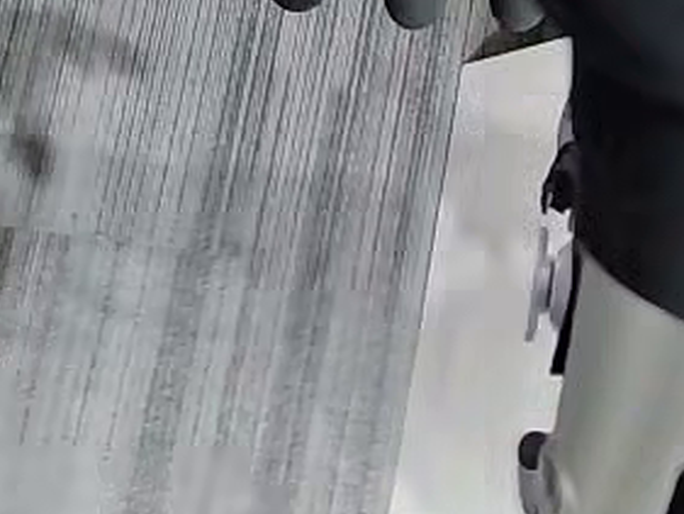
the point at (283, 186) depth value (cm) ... 61.9
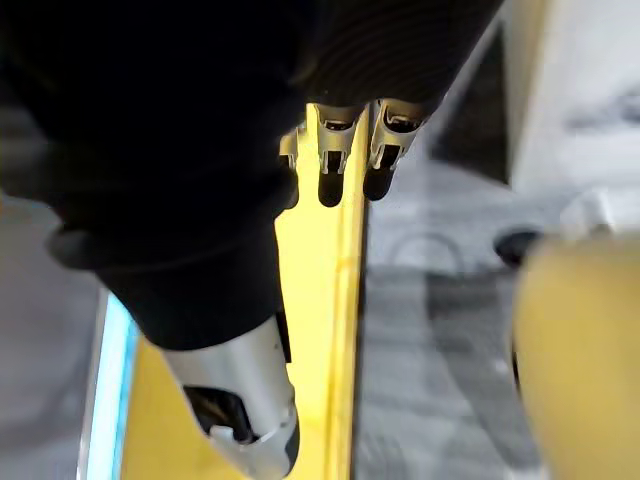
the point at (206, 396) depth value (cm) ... 6.9
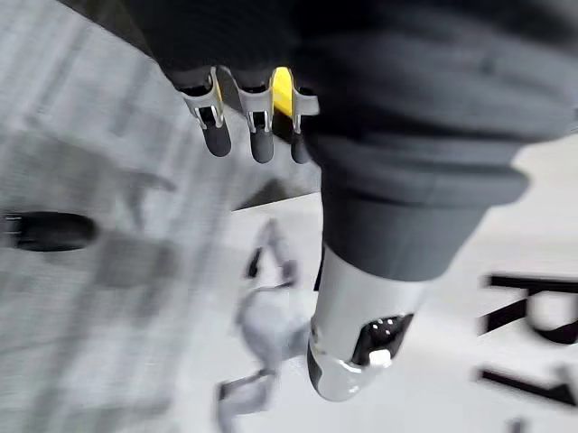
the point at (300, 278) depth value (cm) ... 39.7
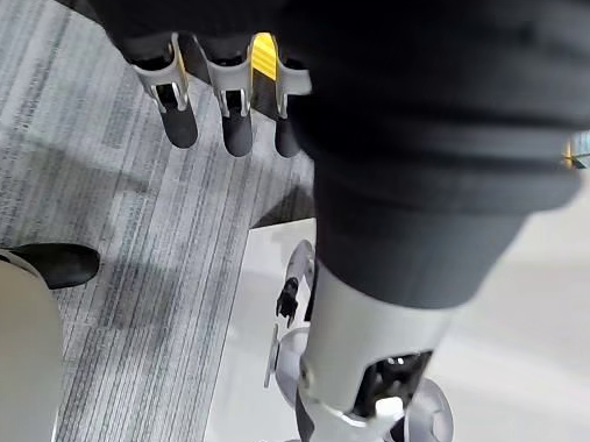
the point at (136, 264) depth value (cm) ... 55.5
